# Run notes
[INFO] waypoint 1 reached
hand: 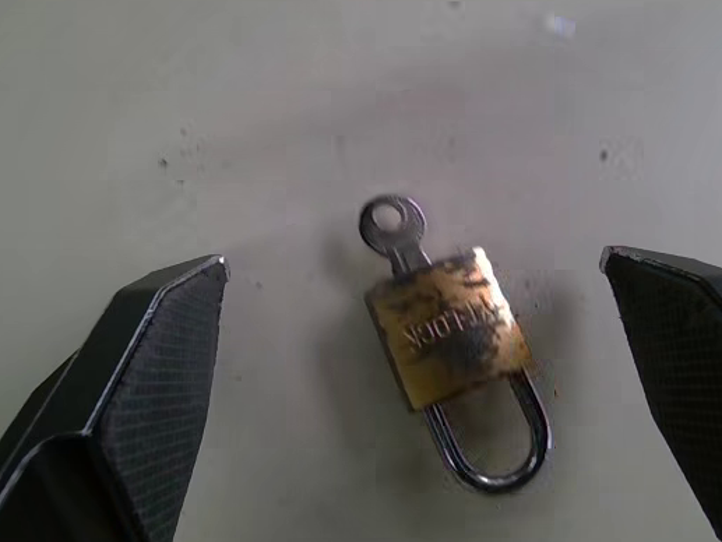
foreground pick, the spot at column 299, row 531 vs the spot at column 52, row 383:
The spot at column 52, row 383.
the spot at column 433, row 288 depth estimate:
9.7 centimeters.
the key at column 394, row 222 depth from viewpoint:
11.0 centimeters.
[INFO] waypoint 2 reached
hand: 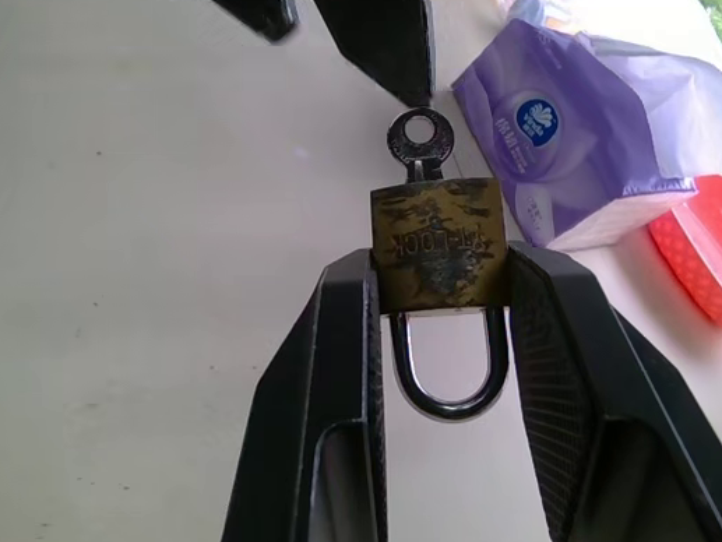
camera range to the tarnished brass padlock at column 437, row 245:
9.6 centimeters.
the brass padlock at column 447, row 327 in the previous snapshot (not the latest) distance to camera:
9.5 centimeters.
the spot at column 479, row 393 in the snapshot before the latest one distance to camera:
10.0 centimeters.
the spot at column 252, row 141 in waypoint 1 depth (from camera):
11.7 centimeters.
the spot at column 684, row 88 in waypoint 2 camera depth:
25.7 centimeters.
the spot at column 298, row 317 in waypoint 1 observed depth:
10.6 centimeters.
